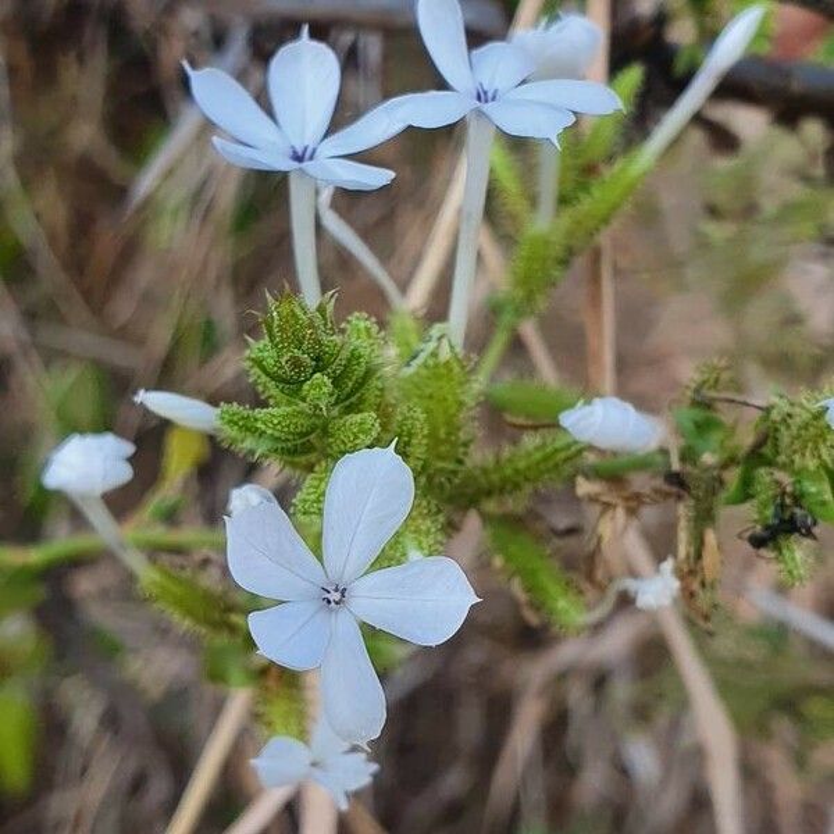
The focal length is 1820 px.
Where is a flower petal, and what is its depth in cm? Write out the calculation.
Pixel: (350, 684)
Edges: (339, 610), (360, 744)
Size in pixels = sqrt((360 - 339)**2 + (744 - 610)**2) = 136 px
Real size ~ 1.0 cm
Depth = focal length * real size / size in pixels = 1820 * 1.0 / 136 = 13.4 cm
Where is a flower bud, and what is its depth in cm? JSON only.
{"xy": [180, 409], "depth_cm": 16.8}
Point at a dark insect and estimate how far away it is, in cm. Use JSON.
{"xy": [783, 526], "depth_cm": 15.8}
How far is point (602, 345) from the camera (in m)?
0.214
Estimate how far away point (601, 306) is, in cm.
21.4
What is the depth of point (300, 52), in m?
0.160
